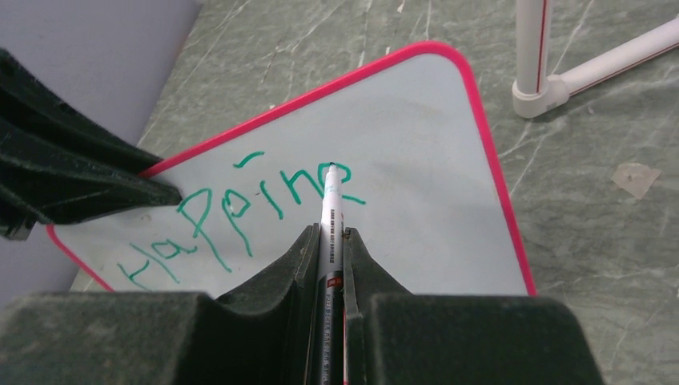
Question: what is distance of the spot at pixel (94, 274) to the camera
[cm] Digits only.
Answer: 30.5

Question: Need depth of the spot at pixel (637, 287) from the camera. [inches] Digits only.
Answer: 11.7

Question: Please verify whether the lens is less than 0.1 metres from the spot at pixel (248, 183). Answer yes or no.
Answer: No.

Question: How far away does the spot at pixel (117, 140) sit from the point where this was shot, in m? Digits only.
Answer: 0.230

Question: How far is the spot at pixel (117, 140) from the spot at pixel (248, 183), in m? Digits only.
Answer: 0.092

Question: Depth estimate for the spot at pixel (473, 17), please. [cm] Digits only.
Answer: 46.2

